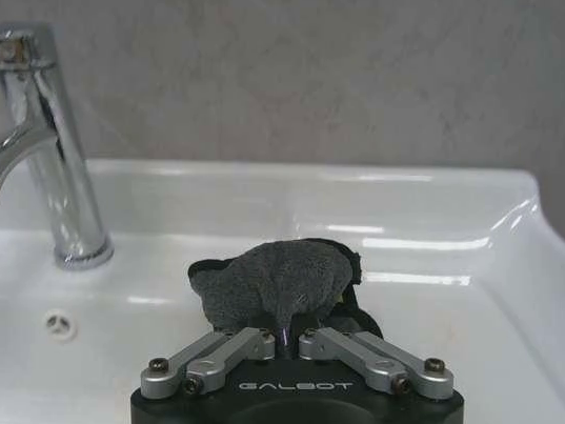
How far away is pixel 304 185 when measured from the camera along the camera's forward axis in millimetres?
381

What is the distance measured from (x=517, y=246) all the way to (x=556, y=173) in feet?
0.32

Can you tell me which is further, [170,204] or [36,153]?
[170,204]

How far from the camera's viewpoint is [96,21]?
33.4 centimetres

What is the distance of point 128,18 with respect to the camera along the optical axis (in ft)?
1.09

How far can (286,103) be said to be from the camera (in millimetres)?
365

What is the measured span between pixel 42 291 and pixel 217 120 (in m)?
0.21

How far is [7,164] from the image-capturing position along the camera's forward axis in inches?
9.89

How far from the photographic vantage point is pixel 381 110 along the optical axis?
36.9cm

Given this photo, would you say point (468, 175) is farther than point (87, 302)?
Yes

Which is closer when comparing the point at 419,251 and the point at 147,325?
the point at 147,325

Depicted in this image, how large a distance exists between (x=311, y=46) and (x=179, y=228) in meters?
0.20

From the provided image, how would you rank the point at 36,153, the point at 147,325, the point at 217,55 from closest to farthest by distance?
the point at 36,153
the point at 147,325
the point at 217,55

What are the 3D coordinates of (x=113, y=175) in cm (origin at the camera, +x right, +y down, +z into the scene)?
(-15.8, -3.4, 37.7)

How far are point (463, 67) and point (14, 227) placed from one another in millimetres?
434

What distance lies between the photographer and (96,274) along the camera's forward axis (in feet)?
1.15

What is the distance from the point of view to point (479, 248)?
371 mm

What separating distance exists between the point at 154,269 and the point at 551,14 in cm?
38.5

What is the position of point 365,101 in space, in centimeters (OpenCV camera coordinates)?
(7.2, -9.6, 36.5)

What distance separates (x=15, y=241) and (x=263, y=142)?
259 mm

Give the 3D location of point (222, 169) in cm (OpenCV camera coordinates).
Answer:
(-5.6, -3.9, 38.3)

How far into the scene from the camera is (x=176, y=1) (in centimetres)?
32.8

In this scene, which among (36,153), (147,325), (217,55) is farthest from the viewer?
(217,55)
